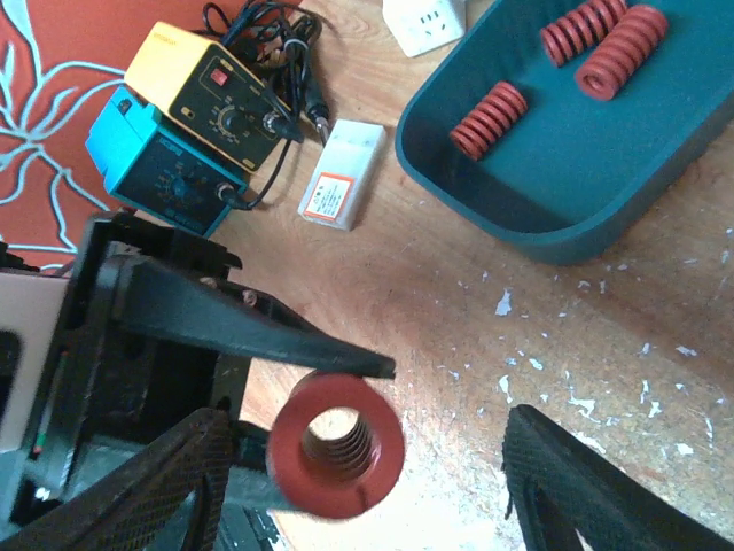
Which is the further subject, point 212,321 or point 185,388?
point 185,388

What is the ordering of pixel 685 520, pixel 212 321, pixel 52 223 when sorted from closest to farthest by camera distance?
pixel 685 520 < pixel 212 321 < pixel 52 223

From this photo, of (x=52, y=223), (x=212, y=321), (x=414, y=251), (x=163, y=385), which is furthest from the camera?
(x=52, y=223)

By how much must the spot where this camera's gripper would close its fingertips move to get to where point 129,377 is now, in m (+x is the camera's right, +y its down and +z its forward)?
(-0.070, -0.002, 0.036)

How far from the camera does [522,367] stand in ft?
0.894

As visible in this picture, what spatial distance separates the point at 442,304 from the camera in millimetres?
317

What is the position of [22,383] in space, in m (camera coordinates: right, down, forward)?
(-0.100, 0.032, 0.129)

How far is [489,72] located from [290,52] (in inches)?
9.86

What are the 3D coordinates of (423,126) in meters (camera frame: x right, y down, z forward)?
(0.044, -0.106, 0.324)

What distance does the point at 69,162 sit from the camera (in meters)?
0.577

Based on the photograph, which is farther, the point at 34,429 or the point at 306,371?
the point at 306,371

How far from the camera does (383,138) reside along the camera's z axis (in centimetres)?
39.5

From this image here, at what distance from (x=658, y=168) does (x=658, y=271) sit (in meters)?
0.071

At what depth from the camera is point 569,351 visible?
262mm

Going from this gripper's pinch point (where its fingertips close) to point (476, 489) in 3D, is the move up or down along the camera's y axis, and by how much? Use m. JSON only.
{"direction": "down", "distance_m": 0.095}

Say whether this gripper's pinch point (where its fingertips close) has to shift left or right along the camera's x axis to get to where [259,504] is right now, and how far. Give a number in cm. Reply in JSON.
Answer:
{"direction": "left", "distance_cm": 2.7}

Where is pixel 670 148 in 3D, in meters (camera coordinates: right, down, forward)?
(0.145, -0.059, 0.208)

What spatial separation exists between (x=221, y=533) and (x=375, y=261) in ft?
0.802

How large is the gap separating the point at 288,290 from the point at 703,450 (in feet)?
1.006

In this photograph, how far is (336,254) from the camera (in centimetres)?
38.7

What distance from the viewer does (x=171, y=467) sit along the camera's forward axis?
69 mm

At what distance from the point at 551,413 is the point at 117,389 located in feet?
0.736

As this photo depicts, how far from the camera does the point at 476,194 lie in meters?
0.330

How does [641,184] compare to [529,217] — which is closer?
[641,184]

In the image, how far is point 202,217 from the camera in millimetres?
475

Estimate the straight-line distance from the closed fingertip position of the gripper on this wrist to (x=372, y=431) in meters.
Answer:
0.002

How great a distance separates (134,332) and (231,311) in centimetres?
2.9
